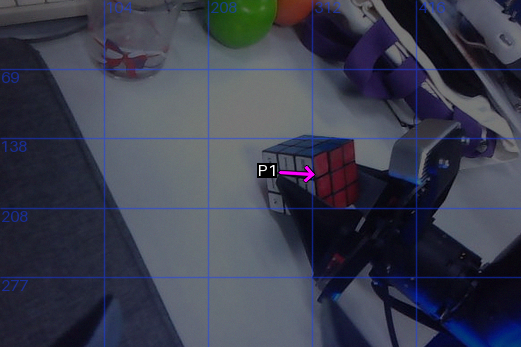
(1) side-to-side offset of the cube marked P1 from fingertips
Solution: Probably 5.1 cm to the right.
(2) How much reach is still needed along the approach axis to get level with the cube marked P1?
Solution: Around 20.4 cm forward.
